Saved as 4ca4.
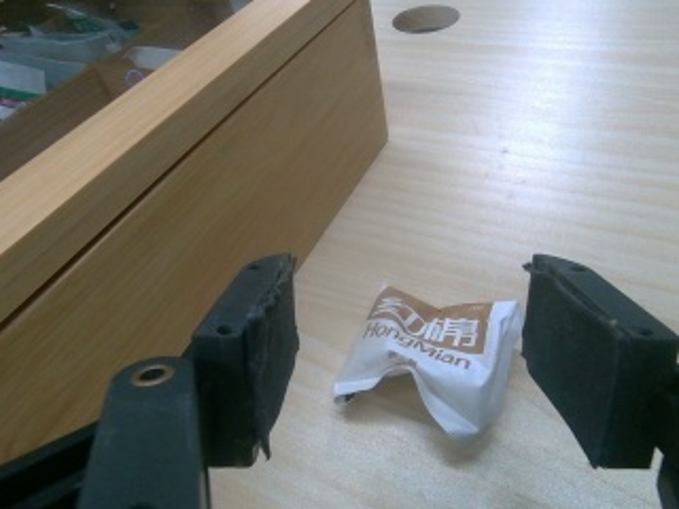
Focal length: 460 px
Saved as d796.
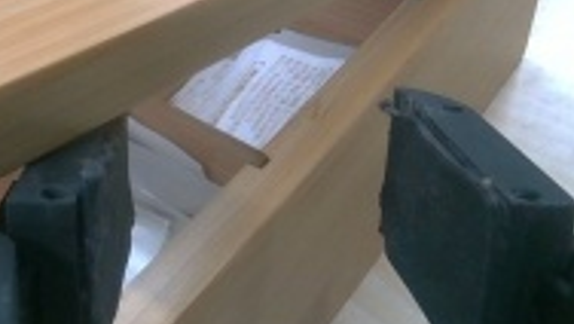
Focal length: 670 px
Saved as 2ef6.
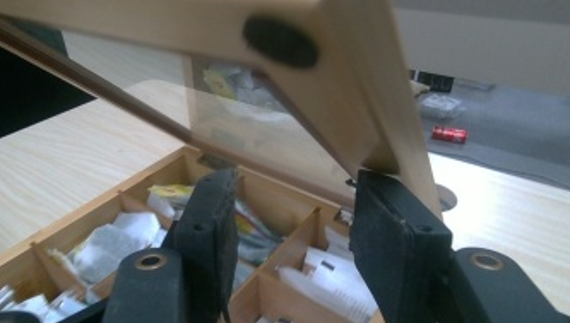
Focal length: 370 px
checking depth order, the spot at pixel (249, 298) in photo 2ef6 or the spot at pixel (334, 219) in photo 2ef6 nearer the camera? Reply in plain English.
In the comparison between the spot at pixel (249, 298) in photo 2ef6 and the spot at pixel (334, 219) in photo 2ef6, the closer to the camera is the spot at pixel (249, 298) in photo 2ef6.

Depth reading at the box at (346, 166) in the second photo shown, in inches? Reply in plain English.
The box at (346, 166) in the second photo shown has a depth from the camera of 6.1 in.

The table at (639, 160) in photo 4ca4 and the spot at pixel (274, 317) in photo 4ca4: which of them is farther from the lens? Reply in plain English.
Of the table at (639, 160) in photo 4ca4 and the spot at pixel (274, 317) in photo 4ca4, the one with the larger depth is the table at (639, 160) in photo 4ca4.

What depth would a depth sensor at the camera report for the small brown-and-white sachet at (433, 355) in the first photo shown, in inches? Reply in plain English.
The camera sees the small brown-and-white sachet at (433, 355) in the first photo shown at a depth of 5.4 in.

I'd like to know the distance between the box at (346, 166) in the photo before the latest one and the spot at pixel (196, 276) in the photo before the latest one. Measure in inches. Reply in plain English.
The direct distance between the box at (346, 166) in the photo before the latest one and the spot at pixel (196, 276) in the photo before the latest one works out to 1.9 in.

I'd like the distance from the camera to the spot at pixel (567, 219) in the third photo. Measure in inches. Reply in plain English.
The estimated depth of the spot at pixel (567, 219) in the third photo from the camera is 14.3 in.

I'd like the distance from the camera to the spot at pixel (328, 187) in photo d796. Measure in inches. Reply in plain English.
The spot at pixel (328, 187) in photo d796 is at a depth of 5.9 in.

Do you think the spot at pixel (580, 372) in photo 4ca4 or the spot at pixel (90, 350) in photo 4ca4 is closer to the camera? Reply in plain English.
Of the spot at pixel (580, 372) in photo 4ca4 and the spot at pixel (90, 350) in photo 4ca4, the shallower in depth is the spot at pixel (580, 372) in photo 4ca4.

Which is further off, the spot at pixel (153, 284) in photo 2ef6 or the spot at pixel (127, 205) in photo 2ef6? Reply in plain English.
Between the spot at pixel (153, 284) in photo 2ef6 and the spot at pixel (127, 205) in photo 2ef6, the object deeper in the scene is the spot at pixel (127, 205) in photo 2ef6.

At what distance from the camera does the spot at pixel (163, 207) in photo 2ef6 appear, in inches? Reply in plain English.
In camera coordinates, the spot at pixel (163, 207) in photo 2ef6 has a depth of 11.1 in.

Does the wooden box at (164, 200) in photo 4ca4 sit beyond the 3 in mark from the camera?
Yes.

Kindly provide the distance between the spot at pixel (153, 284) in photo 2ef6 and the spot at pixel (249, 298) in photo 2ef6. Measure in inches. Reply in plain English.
The distance separating the spot at pixel (153, 284) in photo 2ef6 and the spot at pixel (249, 298) in photo 2ef6 is roughly 6.6 in.

